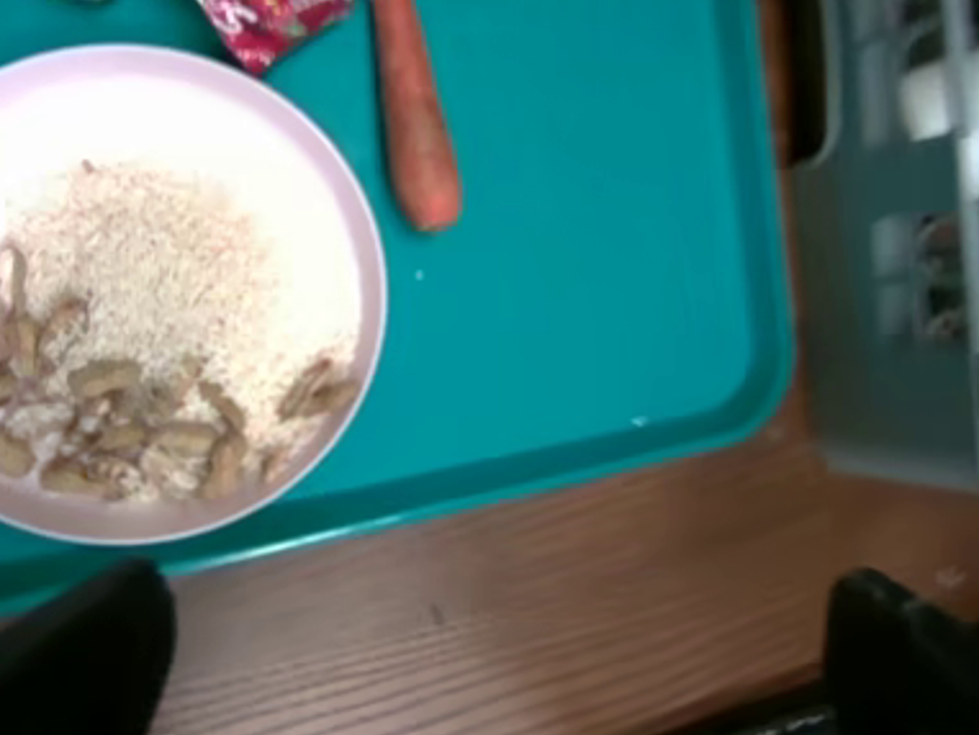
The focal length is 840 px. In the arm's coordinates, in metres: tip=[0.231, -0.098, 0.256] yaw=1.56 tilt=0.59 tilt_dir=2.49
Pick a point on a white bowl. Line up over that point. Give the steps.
White bowl: pixel (91, 98)
Where the gripper would land: (259, 392)
Error right in the picture ≈ -0.063 m
Error up in the picture ≈ 0.112 m
Picture right, in the arm's axes = (cos(yaw), sin(yaw)) = (cos(1.56), sin(1.56)) = (0.011, 1.000)
Picture up, in the arm's axes = (-sin(yaw), cos(yaw)) = (-1.000, 0.011)
Move = error right × picture right + error up × picture up = -0.063 × (0.011, 1.000) + 0.112 × (-1.000, 0.011) = (-0.113, -0.062) m
Goal = tip + move = (0.231, -0.098) + (-0.113, -0.062) = (0.118, -0.160) m
Length of the move = √((-0.113)² + (-0.062)²) = 0.129 m
Lined up before moving (within 0.02 m)? 0.129 ≥ 0.02, so no
